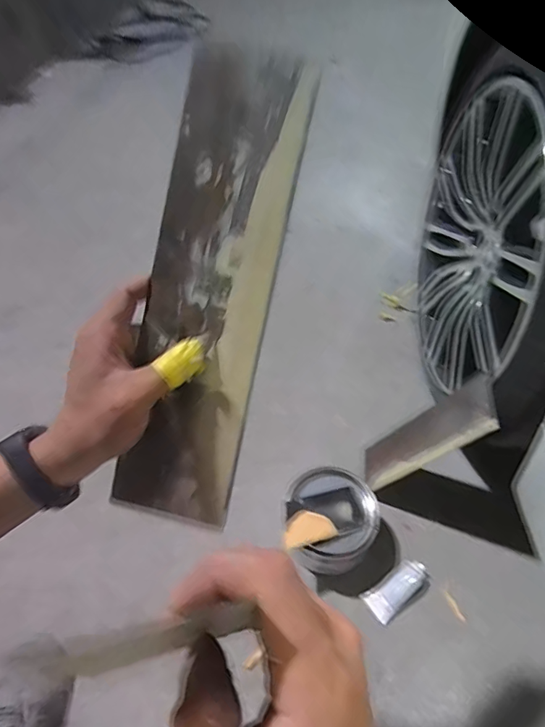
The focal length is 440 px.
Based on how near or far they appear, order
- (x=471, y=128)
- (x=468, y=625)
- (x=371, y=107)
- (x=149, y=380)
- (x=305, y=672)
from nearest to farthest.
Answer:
(x=305, y=672), (x=149, y=380), (x=468, y=625), (x=471, y=128), (x=371, y=107)

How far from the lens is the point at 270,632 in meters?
0.15

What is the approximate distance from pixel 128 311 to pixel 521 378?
1.705 feet

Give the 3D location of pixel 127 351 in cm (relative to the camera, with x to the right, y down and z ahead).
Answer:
(-10.3, -0.9, 31.5)

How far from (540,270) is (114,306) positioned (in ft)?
1.63

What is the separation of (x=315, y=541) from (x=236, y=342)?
0.49 metres

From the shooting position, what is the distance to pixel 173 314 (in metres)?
0.32

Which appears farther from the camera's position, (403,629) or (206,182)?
(403,629)

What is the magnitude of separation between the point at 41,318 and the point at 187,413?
1090 millimetres

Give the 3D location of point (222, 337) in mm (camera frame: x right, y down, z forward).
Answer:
(-35, -18, 317)

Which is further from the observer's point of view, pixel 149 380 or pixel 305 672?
pixel 149 380

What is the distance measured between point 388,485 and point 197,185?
64.1cm

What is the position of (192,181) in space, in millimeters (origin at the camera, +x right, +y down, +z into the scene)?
(-57, -129, 314)

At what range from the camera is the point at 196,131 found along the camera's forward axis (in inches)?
12.27

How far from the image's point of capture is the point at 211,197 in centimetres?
31.1

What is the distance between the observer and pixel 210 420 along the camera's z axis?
0.32m

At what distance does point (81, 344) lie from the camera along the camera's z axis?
0.30m

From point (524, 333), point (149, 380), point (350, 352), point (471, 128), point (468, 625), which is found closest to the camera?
point (149, 380)

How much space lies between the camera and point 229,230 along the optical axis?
31.2 centimetres

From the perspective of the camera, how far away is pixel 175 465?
33.1cm

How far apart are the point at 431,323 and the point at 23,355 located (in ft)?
3.46

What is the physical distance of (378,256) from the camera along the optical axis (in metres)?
1.28

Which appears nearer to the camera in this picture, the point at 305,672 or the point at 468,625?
the point at 305,672
